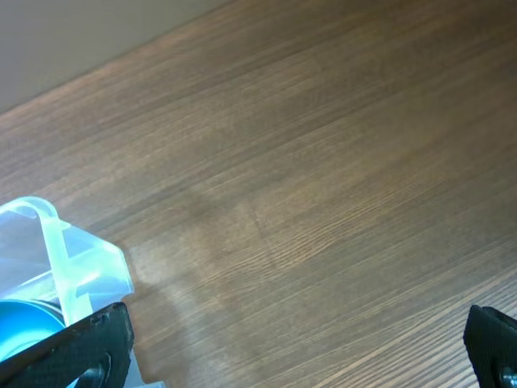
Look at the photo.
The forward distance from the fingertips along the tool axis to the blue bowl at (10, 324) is 18.9 centimetres.
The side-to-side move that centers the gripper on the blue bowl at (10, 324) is 30.2 centimetres to the left.
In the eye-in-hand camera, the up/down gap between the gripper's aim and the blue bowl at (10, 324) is 19.6 centimetres down.
